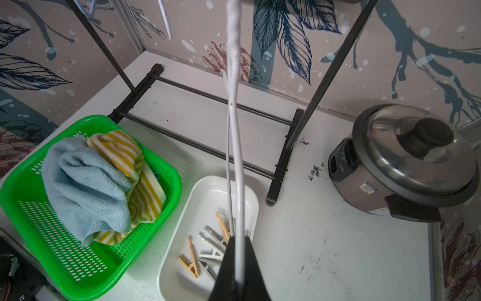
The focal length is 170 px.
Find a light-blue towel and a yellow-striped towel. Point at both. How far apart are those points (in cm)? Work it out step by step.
Light-blue towel: at (87, 186), depth ≈ 33.6 cm
Yellow-striped towel: at (114, 145), depth ≈ 36.8 cm
Gap in the image plane ≈ 8.2 cm
Depth gap = 36.8 - 33.6 = 3.2 cm
Straight-line distance = √(gap in the image plane² + depth gap²) = √(8.2² + 3.2²) = 8.8 cm
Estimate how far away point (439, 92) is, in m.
0.43
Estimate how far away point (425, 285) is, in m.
0.36
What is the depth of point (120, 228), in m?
0.33
